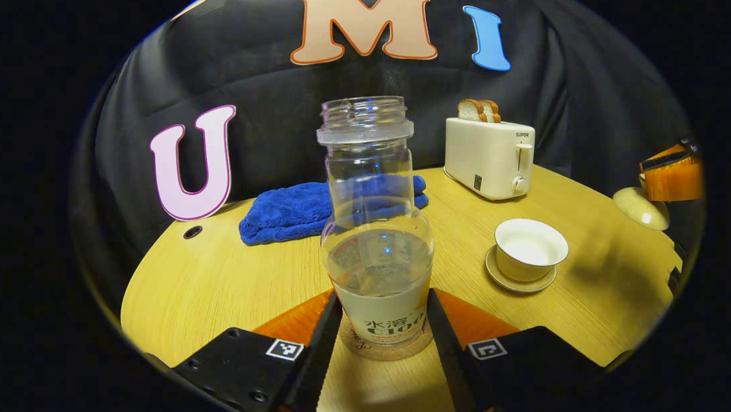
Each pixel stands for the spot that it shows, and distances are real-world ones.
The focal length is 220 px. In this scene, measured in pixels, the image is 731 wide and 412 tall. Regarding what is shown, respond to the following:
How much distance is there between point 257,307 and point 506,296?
0.827 ft

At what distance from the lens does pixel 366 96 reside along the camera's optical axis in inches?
16.23

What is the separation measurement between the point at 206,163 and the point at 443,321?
52.3cm

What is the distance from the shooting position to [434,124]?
0.484m

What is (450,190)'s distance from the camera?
0.402 m

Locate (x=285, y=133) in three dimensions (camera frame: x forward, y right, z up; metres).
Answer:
(0.423, -0.180, 0.180)

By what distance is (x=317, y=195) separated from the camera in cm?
37.9

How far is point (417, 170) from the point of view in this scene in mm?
537

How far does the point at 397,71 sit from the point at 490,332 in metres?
0.527

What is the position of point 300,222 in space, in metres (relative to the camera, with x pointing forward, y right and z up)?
(0.312, -0.099, -0.028)

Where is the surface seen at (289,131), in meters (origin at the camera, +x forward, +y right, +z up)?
(0.423, -0.171, 0.183)

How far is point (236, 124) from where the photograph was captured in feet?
1.241

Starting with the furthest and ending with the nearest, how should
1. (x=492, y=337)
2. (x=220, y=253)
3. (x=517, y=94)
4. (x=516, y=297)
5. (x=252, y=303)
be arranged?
(x=517, y=94) → (x=220, y=253) → (x=252, y=303) → (x=516, y=297) → (x=492, y=337)

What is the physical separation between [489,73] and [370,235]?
625 millimetres

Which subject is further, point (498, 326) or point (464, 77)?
point (464, 77)

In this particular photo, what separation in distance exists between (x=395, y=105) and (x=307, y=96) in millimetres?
410

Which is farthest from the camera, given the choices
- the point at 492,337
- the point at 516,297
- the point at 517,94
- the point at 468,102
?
the point at 517,94

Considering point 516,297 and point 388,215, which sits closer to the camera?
point 388,215

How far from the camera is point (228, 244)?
0.986ft

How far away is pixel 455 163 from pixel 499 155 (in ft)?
0.415

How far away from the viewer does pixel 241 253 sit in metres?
0.276

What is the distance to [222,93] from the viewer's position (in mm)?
328

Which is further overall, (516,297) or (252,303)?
(252,303)
